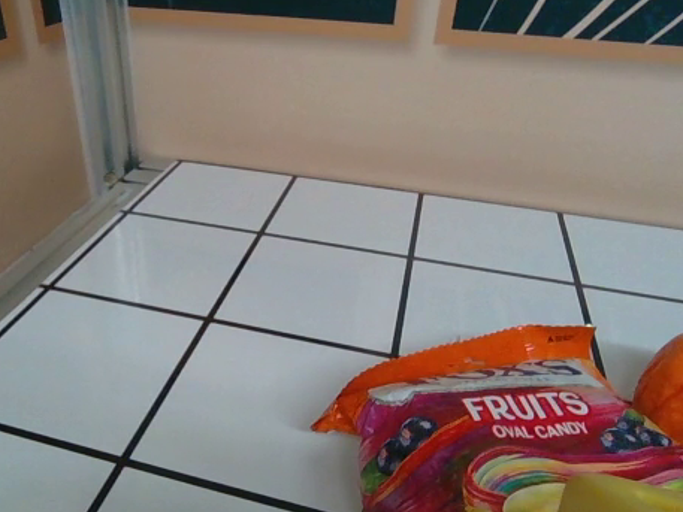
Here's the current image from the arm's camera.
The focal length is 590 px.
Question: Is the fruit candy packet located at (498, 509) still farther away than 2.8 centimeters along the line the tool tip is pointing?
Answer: yes

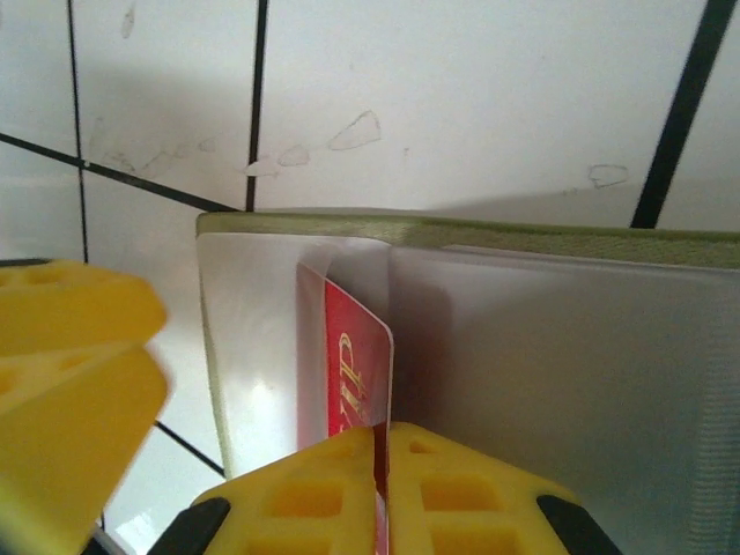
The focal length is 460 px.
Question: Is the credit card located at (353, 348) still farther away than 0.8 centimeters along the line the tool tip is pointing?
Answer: yes

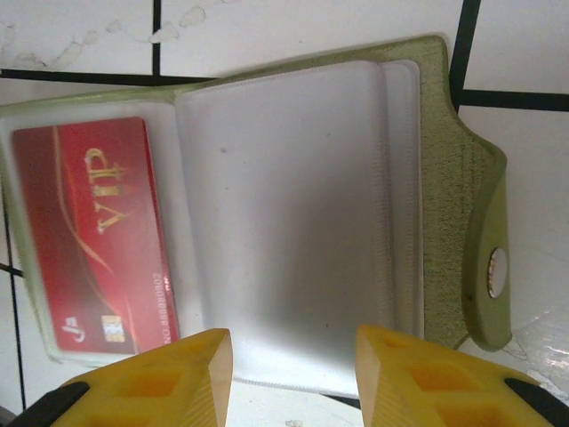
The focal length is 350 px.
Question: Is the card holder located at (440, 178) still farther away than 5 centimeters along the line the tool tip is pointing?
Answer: no

